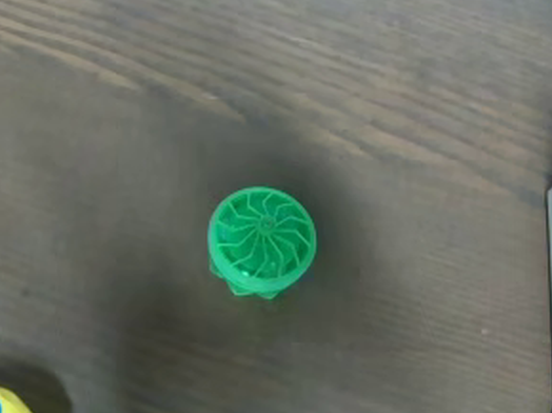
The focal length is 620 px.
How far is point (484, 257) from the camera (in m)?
0.333
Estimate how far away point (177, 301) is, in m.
0.300
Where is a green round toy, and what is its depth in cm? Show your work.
Location: (261, 225)
Edges: (221, 203), (296, 278)
Apparent span = √((296 - 221)² + (278 - 203)²) = 106 px
True span ≈ 5.0 cm
Distance from the camera = focal length · true span / apparent span = 620 · 5.0 / 106 = 29.2 cm
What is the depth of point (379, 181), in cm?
34.5
